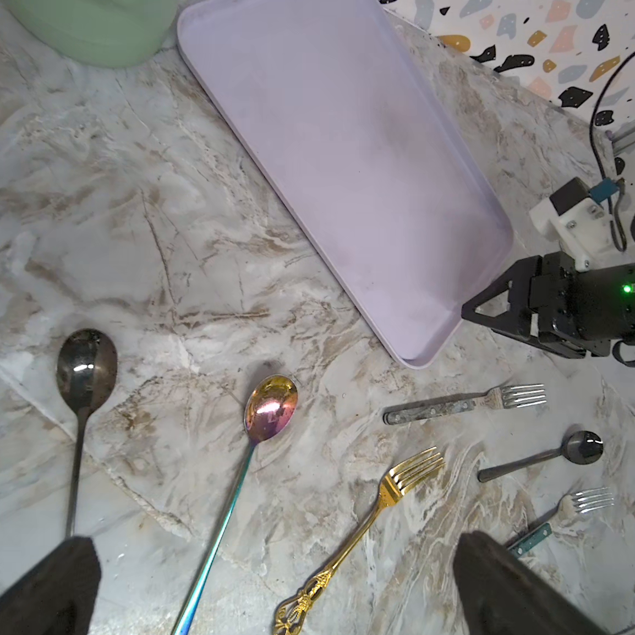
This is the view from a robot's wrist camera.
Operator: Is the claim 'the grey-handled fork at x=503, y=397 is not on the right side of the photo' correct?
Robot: no
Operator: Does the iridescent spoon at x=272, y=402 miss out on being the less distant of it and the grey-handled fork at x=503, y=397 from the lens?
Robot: no
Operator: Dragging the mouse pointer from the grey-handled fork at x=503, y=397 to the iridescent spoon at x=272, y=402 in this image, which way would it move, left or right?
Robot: left
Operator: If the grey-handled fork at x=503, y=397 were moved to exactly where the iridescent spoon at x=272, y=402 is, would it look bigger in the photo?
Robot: yes
